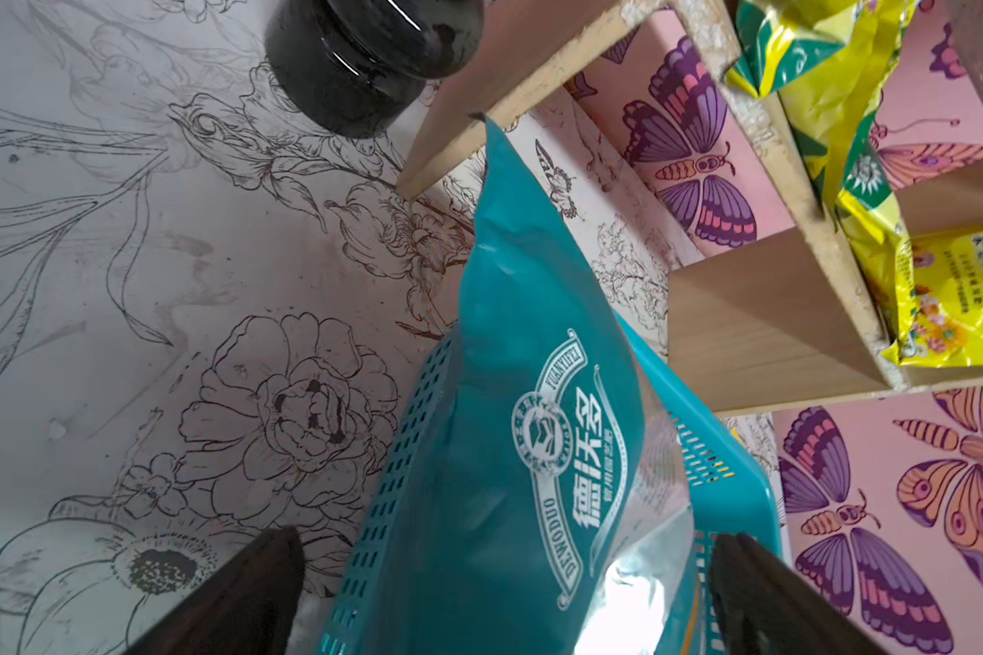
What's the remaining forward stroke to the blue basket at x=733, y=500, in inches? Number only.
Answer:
7.6
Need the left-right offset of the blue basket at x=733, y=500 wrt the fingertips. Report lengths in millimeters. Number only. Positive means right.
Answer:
179
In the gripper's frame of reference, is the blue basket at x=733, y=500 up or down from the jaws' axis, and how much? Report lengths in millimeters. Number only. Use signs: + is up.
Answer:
-208
